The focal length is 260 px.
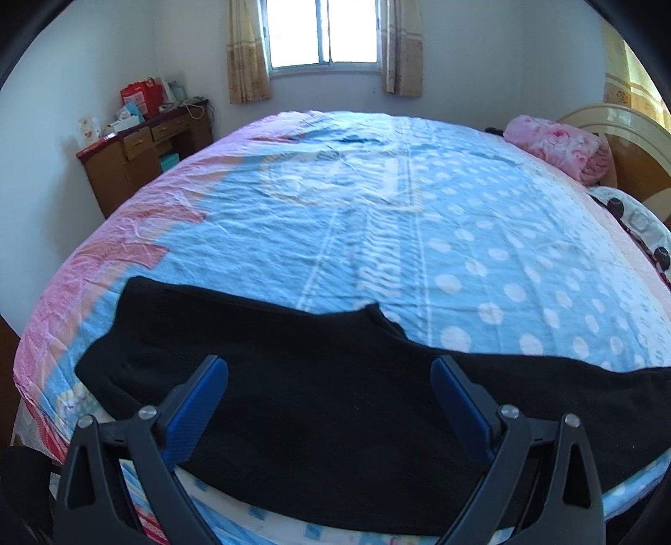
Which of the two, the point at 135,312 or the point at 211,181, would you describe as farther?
the point at 211,181

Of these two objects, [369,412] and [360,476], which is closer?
[360,476]

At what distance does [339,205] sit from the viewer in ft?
1.24

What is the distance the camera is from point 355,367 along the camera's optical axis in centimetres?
17.8

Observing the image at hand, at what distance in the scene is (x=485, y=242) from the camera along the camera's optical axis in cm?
30.5

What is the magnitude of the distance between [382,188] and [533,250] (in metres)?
0.27

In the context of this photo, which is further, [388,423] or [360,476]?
[388,423]

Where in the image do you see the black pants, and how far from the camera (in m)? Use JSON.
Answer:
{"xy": [318, 411], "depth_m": 0.158}

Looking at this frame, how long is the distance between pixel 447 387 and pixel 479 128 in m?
2.38

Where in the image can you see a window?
[323, 31]

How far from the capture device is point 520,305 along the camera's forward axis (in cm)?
22.5

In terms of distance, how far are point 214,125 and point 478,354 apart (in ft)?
8.61

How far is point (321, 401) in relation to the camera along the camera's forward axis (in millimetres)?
163

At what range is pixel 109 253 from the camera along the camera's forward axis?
295 millimetres

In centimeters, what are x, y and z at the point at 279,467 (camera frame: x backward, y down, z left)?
(-13.2, 11.5, 3.0)

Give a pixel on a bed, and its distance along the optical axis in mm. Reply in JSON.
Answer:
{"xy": [419, 234], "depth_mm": 320}

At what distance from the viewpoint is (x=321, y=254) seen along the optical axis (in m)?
0.29

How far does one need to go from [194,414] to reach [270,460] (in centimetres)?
9.0

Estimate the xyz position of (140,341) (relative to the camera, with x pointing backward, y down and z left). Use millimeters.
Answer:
(-178, 48, 164)

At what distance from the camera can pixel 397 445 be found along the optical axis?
0.14 m
